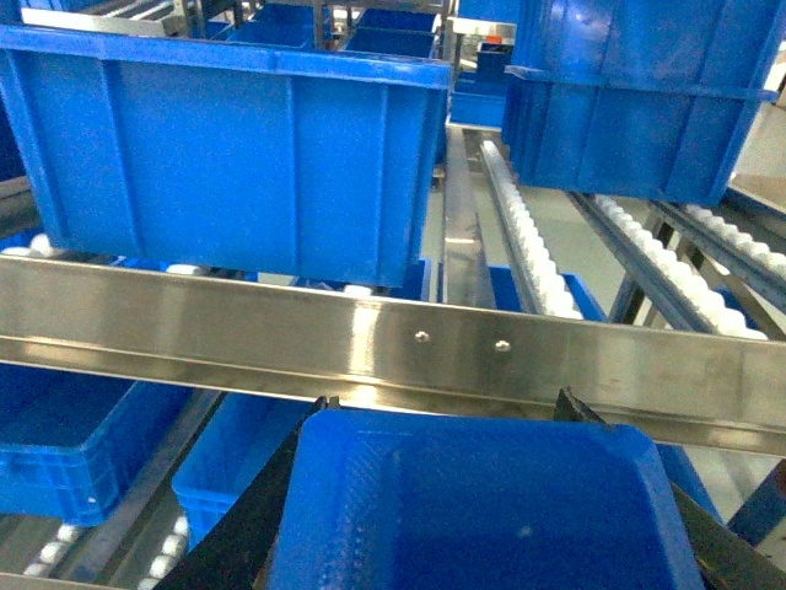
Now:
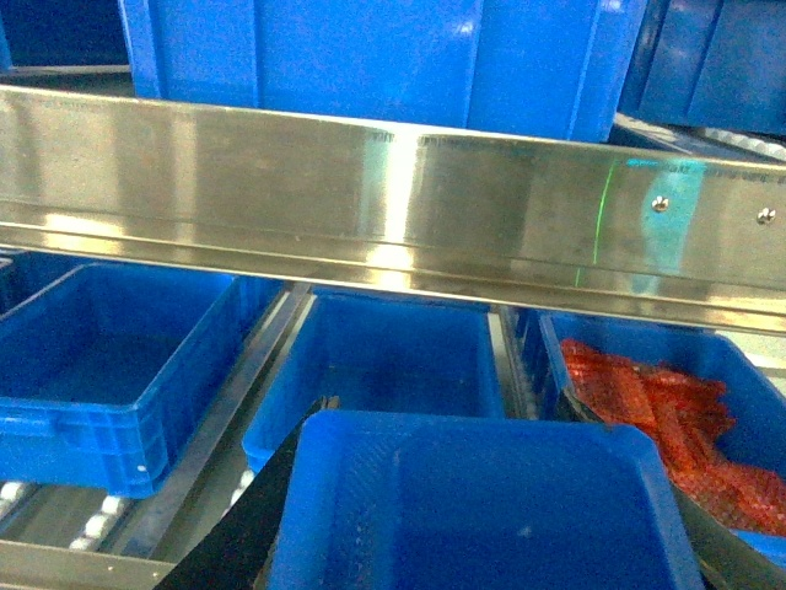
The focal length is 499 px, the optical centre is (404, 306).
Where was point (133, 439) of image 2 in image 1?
[83, 475]
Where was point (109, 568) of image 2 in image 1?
out of view
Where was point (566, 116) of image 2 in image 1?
[371, 257]
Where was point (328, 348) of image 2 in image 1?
hidden
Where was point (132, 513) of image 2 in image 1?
[83, 540]
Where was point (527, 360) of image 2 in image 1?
hidden
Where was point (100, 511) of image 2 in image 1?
[55, 539]
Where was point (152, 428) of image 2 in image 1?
[100, 466]
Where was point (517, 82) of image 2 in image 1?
[330, 229]
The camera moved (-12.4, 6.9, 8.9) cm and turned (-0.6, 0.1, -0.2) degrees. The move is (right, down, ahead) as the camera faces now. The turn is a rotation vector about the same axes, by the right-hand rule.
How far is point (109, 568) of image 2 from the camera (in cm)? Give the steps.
Same point in image 1: out of view, so can't triangulate
Depth by eye: about 60.5 cm
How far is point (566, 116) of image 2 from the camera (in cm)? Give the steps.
Same point in image 1: (371, 257)
Lens distortion: small
Without the rotation = (371, 257) rotated by (0.6, -0.1, 0.2) degrees = (370, 252)
Disparity in x = 370 - 566 = -196 px
Pixels from centre = 370 - 404 = -34 px
Depth = (focal length * move right - pixels from centre * move ahead) / disparity = (499 * (-12.4) - (-34) * 8.9) / (-196) = (-6187.6 - (-302.6)) / (-196) = -5885 / (-196) = 30.0 cm
